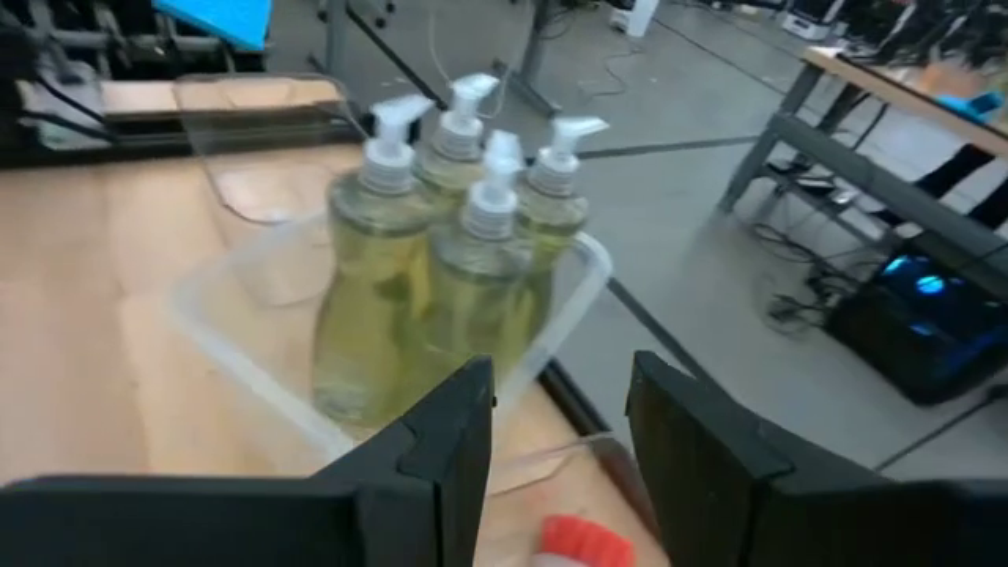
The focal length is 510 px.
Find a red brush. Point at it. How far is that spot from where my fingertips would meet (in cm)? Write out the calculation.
Where the fingertips would meet: pixel (556, 373), depth ~ 10.9 cm
Red brush: pixel (578, 544), depth ~ 33.8 cm
Ahead = object depth - fingertip depth = 33.8 - 10.9 = 22.9 cm
Right of the fingertips ~ 3.7 cm
Down from the fingertips ~ 15.4 cm
Straight-line distance = sqrt(ahead**2 + right**2 + down**2) = sqrt(22.9**2 + 3.7**2 + 15.4**2) = 27.8 cm
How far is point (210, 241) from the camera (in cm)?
49.8
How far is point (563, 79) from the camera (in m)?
3.47
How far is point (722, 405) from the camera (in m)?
0.08
